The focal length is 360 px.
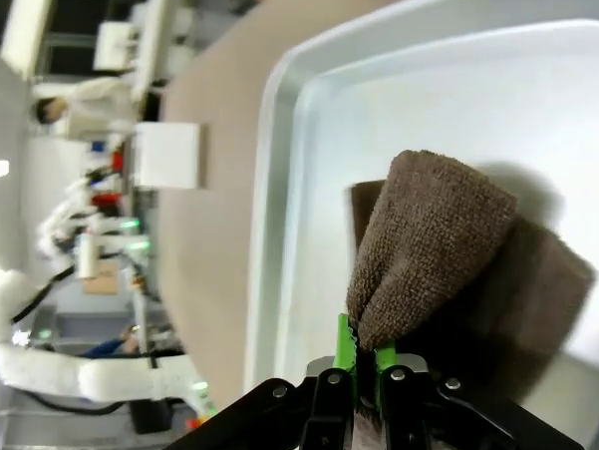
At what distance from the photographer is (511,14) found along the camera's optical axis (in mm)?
128

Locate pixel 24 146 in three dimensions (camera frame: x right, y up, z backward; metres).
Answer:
(-4.129, 1.211, -4.283)

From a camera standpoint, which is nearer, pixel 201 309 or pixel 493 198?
pixel 493 198

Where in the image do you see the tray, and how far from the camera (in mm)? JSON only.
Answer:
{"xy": [277, 180], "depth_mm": 307}

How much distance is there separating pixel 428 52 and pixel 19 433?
4142 mm

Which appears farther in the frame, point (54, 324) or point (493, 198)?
point (54, 324)

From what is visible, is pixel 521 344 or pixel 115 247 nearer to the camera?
pixel 521 344

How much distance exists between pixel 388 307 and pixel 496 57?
0.126 m

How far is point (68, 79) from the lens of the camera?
477.9 cm

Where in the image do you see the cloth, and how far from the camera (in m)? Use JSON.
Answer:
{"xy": [428, 240], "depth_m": 0.114}

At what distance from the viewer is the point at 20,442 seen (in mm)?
2226

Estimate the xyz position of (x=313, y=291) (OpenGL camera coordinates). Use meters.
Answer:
(0.011, -0.052, -0.282)

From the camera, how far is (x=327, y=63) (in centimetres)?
25.0

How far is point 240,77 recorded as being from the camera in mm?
418

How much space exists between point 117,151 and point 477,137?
7.821 ft

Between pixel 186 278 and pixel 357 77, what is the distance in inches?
21.03

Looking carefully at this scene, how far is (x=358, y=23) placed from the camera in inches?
7.90

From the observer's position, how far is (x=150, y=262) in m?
2.139

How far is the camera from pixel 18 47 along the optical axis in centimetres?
390.4
